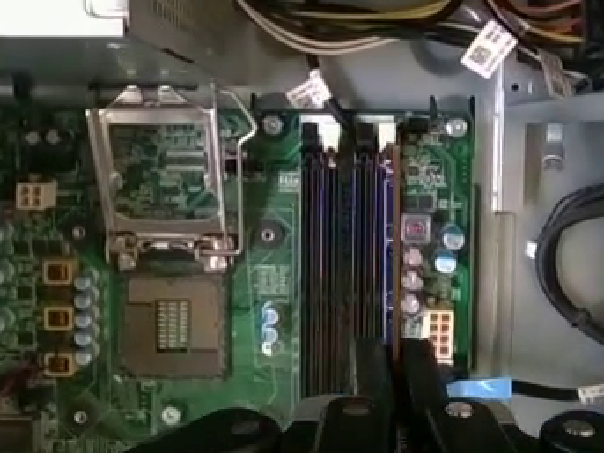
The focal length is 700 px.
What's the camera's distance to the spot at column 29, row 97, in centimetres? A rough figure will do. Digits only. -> 28
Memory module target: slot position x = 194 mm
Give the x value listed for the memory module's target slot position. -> The target slot position is x = 194 mm.
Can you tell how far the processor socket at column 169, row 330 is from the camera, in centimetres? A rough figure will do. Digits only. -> 29
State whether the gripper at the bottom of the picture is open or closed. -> Nearly closed
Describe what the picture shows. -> A black gripper reaches over a green computer motherboard inside a metal case, with an open processor socket on the left, memory slots in the middle and cables around the edges.
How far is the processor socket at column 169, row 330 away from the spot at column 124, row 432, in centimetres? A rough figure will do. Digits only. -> 5
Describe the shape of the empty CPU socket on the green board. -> It is roughly square, with a smaller rectangular opening in the middle.
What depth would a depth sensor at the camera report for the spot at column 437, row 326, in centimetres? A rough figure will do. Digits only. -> 27
